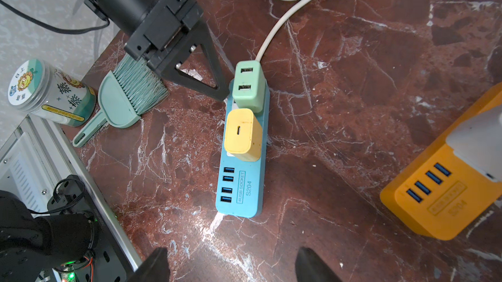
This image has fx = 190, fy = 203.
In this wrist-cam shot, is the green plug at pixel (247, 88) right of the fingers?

Yes.

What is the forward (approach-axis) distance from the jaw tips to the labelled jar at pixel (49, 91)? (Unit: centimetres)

Approximately 23.9 centimetres.

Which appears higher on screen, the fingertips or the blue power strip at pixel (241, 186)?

In the picture, the blue power strip at pixel (241, 186) appears higher than the fingertips.

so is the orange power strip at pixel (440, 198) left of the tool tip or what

No.

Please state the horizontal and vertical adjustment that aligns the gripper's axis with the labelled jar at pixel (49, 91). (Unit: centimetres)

To center the labelled jar at pixel (49, 91) on the tool axis, the gripper moves 28.6 centimetres to the left and 2.4 centimetres up.

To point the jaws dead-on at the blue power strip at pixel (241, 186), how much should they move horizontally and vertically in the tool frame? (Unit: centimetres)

Aligning the claw with the blue power strip at pixel (241, 186) in gripper coordinates takes 0.9 centimetres to the right and 4.8 centimetres down.

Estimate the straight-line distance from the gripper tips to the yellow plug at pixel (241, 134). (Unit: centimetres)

10.9 centimetres from the fingertips.

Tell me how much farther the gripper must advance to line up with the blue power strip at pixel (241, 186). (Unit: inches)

Roughly 4.4 inches ahead of the tips.

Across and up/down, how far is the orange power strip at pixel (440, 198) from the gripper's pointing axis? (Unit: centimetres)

The gripper should go 17.5 centimetres to the right and 2.3 centimetres down.

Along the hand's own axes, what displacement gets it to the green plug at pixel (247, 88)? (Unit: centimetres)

The hand-frame displacement from the fingertips to the green plug at pixel (247, 88) is 1.4 centimetres to the right, 4.9 centimetres up and 13.3 centimetres forward.

